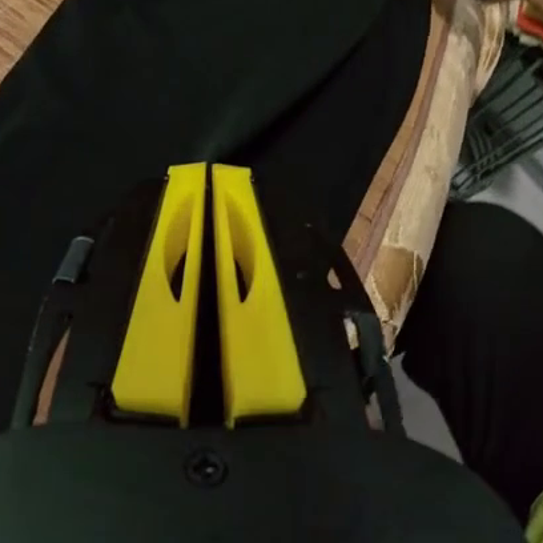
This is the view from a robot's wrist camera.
<question>Depth of the point at (64, 164) from the viewer? In mm, please. Answer in JSON.</question>
<answer>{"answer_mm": 292}</answer>
<question>Where along the depth axis is the point at (340, 13), counting from the camera? In mm, please. Answer in JSON.</question>
<answer>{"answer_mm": 464}</answer>
<question>How far does the camera sit from the point at (356, 201)? In mm, please. Answer in JSON.</question>
<answer>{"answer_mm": 410}</answer>
<question>Give me the range from the camera to the point at (93, 171). In mm, please. Answer in JSON.</question>
<answer>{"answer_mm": 303}</answer>
<question>Camera-to-point at (455, 61) range? In mm, please. Answer in JSON.</question>
<answer>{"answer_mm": 568}</answer>
<question>Work out how far the point at (479, 149) is from the camera's viewpoint. In mm, please. Answer in JSON.</question>
<answer>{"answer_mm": 1620}</answer>
<question>How far is the point at (479, 149) from the point at (455, 61)? In mm, please. Answer in JSON.</question>
<answer>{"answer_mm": 1261}</answer>
